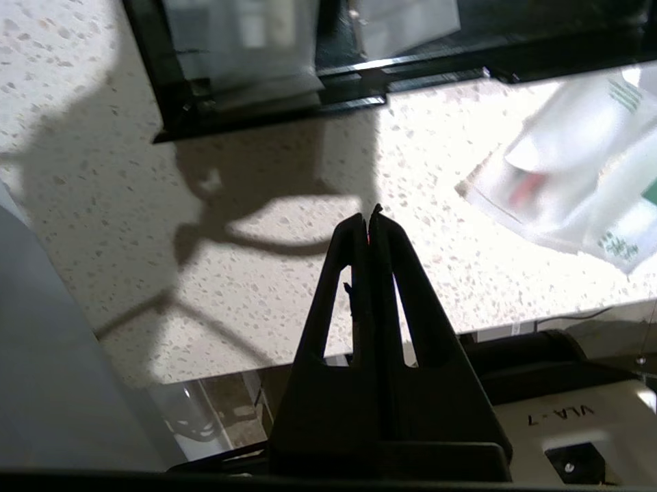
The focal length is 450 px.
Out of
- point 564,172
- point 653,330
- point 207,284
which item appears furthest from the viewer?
point 653,330

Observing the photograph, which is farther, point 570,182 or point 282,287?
point 282,287

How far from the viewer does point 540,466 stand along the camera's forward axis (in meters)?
0.351

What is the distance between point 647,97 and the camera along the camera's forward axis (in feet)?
0.650

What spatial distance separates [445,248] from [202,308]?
0.146 metres

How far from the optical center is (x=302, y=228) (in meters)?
0.242

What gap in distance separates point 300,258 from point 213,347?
8.6 centimetres

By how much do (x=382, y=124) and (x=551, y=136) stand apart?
0.081 m

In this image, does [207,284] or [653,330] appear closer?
[207,284]

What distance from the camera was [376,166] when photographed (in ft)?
0.743

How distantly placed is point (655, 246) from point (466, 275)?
0.100m

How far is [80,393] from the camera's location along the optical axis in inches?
42.68

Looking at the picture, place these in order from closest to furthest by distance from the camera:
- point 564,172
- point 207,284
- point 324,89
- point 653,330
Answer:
point 324,89 < point 564,172 < point 207,284 < point 653,330

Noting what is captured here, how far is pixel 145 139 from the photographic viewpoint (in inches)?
8.32

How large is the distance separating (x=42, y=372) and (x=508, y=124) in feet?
3.829

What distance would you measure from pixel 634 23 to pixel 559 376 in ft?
1.186

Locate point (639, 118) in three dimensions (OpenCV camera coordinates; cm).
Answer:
(14.1, -5.8, 20.2)

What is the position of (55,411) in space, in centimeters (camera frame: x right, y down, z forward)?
(-66.7, 40.4, 108.6)

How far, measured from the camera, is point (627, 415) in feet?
1.257

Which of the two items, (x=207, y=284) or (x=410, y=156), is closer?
(x=410, y=156)

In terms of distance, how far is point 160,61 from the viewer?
15.6cm

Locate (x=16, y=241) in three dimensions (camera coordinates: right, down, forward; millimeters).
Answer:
(-621, -9, 890)

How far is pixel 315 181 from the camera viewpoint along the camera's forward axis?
0.228 m
